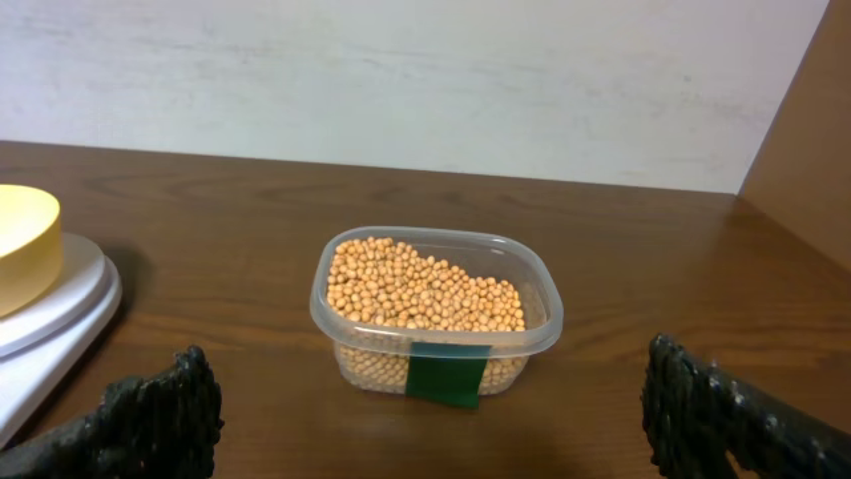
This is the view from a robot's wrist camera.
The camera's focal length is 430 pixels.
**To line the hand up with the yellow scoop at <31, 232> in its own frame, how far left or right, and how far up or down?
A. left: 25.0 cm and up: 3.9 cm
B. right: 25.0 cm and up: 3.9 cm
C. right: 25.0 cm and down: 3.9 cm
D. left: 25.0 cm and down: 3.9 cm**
D.

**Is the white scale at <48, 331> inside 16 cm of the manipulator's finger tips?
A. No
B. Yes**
A.

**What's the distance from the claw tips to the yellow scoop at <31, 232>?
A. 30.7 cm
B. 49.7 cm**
A.

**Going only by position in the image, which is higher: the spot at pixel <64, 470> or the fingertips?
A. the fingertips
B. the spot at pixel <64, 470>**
A.

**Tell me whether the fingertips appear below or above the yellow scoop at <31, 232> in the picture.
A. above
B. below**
B.

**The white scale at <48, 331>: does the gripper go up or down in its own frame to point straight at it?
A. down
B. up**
A.

